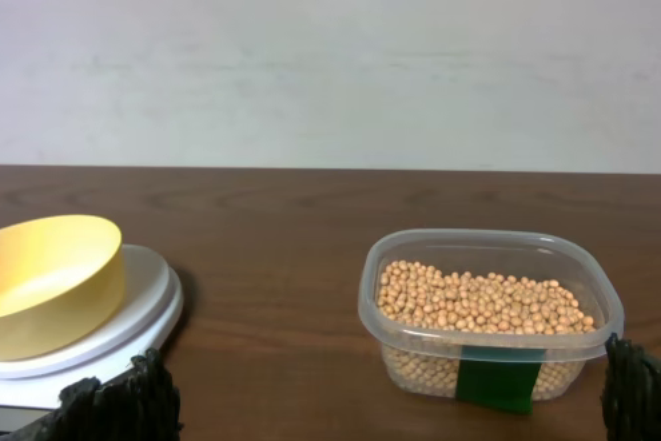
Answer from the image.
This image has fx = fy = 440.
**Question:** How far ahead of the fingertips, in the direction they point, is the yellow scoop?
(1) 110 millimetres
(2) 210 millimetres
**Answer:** 2

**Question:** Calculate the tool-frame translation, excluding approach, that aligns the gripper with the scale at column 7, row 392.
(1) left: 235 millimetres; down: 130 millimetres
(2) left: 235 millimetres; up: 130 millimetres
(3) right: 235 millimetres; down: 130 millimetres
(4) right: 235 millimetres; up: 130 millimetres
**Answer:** 1

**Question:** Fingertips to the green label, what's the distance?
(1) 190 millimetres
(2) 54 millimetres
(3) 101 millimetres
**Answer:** 1

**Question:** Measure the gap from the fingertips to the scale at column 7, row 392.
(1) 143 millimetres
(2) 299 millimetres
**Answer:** 2

